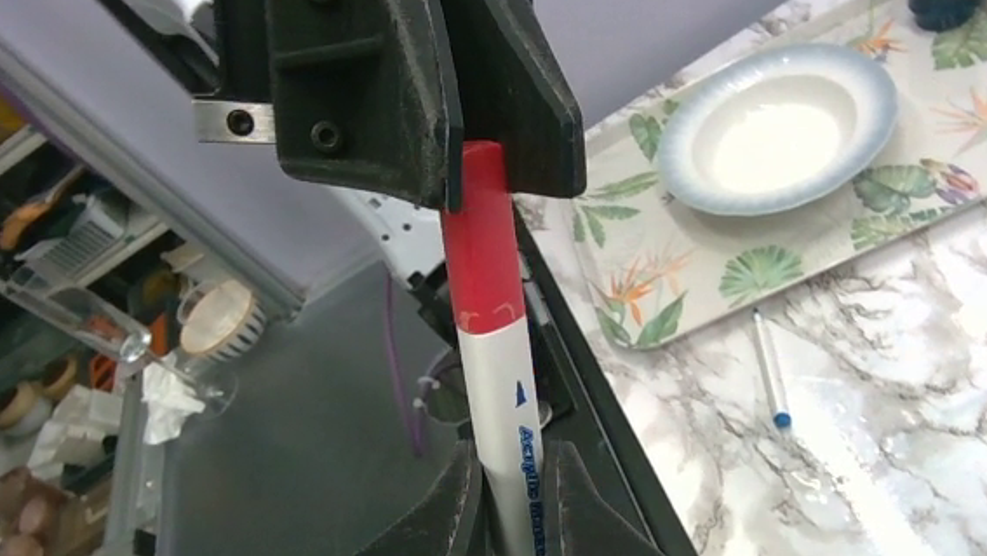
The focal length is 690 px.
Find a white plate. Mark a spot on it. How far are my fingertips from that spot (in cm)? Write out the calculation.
Where the fingertips would meet: pixel (523, 455), depth ~ 14.9 cm
White plate: pixel (787, 124), depth ~ 63.9 cm
Forward = object depth - fingertip depth = 63.9 - 14.9 = 49.0 cm
Right of the fingertips ~ 22.8 cm
Down from the fingertips ~ -24.5 cm
Distance = sqrt(forward**2 + right**2 + down**2) = sqrt(49.0**2 + 22.8**2 + (-24.5)**2) = 59.3 cm
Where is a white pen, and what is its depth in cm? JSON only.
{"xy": [768, 365], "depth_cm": 53.2}
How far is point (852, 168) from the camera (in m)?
0.548
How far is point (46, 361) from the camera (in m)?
2.509
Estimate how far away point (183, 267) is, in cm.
243.0
